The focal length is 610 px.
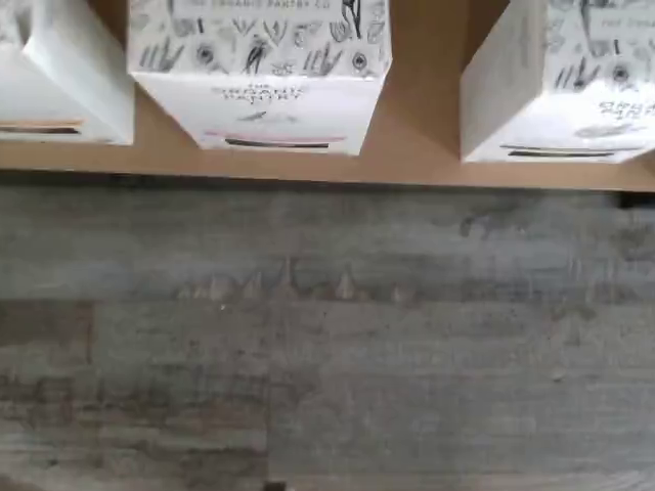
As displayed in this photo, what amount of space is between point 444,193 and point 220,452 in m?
0.293

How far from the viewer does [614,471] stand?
53.1 cm

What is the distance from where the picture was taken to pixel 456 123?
0.470 metres

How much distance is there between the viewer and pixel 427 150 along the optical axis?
470 millimetres

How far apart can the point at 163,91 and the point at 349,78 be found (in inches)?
3.83

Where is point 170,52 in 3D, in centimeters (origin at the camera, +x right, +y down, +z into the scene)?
(-7.6, -9.3, 28.5)

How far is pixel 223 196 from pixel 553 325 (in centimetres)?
30.6

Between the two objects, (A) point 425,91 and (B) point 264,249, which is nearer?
(A) point 425,91

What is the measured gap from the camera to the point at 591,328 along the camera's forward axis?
21.18 inches

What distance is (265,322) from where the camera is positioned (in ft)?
1.734

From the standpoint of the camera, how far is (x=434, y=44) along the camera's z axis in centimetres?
46.9

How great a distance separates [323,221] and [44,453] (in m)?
0.303

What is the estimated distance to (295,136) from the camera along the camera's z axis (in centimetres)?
40.0

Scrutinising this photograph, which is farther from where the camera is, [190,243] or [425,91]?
[190,243]

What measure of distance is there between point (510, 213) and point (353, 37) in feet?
0.994

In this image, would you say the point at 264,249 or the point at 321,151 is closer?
the point at 321,151

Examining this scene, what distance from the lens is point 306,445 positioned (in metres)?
0.523

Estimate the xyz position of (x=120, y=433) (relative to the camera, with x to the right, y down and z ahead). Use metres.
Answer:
(-0.181, 0.147, 0.519)

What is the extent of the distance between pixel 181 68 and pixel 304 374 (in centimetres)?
30.9

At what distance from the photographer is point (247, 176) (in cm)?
47.0

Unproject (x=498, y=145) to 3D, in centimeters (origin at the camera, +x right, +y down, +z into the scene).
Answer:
(10.7, -7.3, 40.7)
